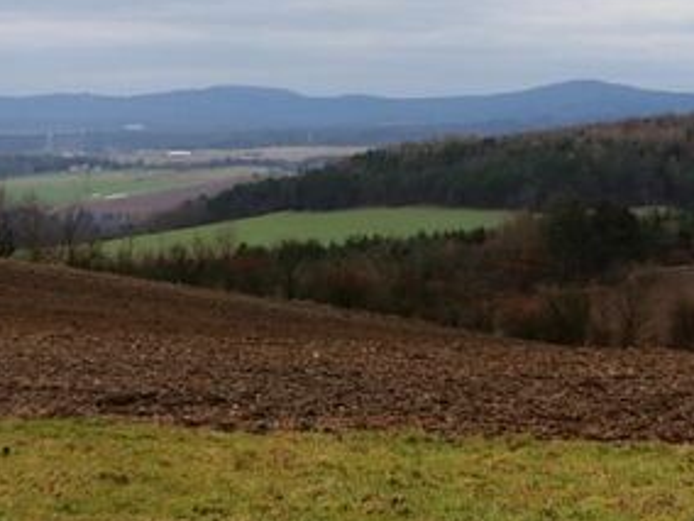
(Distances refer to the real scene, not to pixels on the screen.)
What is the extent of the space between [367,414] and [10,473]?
511cm

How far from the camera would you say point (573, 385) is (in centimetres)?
2079

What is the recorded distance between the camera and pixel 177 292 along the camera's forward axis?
3820 centimetres

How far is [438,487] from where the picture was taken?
13.8 m

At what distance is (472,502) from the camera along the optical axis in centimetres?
1309

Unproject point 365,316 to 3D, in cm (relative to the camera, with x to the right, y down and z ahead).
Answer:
(47, 137, 3867)

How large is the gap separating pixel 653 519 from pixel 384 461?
3587 mm

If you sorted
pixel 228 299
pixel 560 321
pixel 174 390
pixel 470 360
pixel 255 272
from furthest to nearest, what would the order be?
1. pixel 255 272
2. pixel 560 321
3. pixel 228 299
4. pixel 470 360
5. pixel 174 390

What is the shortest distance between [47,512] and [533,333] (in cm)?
3363

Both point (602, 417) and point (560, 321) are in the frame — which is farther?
point (560, 321)

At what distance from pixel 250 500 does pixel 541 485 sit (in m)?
2.52

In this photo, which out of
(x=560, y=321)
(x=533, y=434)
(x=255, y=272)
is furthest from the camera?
(x=255, y=272)

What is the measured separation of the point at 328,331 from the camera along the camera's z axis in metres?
32.9

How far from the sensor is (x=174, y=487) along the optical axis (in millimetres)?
13915

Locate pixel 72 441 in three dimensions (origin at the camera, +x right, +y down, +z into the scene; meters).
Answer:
(-2.69, 1.78, 16.18)

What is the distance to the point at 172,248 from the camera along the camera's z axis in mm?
59477

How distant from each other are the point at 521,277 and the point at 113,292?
2552cm

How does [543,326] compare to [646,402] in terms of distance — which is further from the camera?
[543,326]

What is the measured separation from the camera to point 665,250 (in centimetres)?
6954

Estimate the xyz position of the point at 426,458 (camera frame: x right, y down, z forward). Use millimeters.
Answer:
(778, 1912, 15292)

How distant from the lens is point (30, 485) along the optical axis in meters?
14.0

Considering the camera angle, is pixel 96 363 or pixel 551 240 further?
pixel 551 240

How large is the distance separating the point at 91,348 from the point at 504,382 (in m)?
7.54
